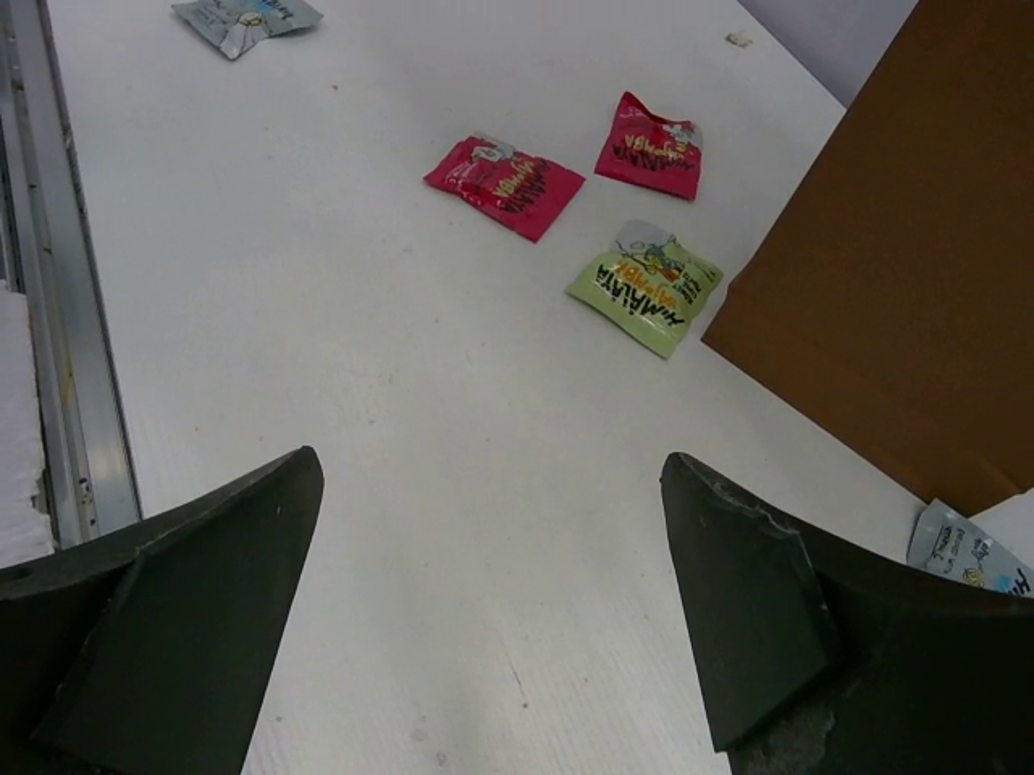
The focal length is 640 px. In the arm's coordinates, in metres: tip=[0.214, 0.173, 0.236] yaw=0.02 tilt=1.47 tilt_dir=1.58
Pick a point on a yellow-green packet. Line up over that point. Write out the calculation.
Yellow-green packet: at (648, 283)
Where the gripper would land: (436, 654)
Gap right in the image ≈ 0.136 m
Gap up in the image ≈ 0.263 m
Image right, in the arm's axes = (cos(yaw), sin(yaw)) = (cos(0.02), sin(0.02)) = (1.000, 0.020)
Image up, in the arm's axes = (-sin(yaw), cos(yaw)) = (-0.020, 1.000)
Move = gap right * image right + gap up * image up = 0.136 * (1.000, 0.020) + 0.263 * (-0.020, 1.000) = (0.131, 0.266) m
New position = tip + move = (0.214, 0.173) + (0.131, 0.266) = (0.345, 0.439) m
Distance to move = sqrt(0.131^2 + 0.266^2) = 0.297 m
Lined up before the move (within 0.02 m)? 0.297 >= 0.02, so no
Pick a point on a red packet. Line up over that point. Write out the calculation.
Red packet: at (519, 189)
Where the gripper would land: (436, 654)
Gap right in the image ≈ 0.037 m
Gap up in the image ≈ 0.348 m
Image right, in the arm's axes = (cos(yaw), sin(yaw)) = (cos(0.02), sin(0.02)) = (1.000, 0.020)
Image up, in the arm's axes = (-sin(yaw), cos(yaw)) = (-0.020, 1.000)
Move = gap right * image right + gap up * image up = 0.037 * (1.000, 0.020) + 0.348 * (-0.020, 1.000) = (0.030, 0.349) m
New position = tip + move = (0.214, 0.173) + (0.030, 0.349) = (0.244, 0.522) m
Distance to move = sqrt(0.030^2 + 0.349^2) = 0.350 m
Lined up before the move (within 0.02 m)? 0.350 >= 0.02, so no
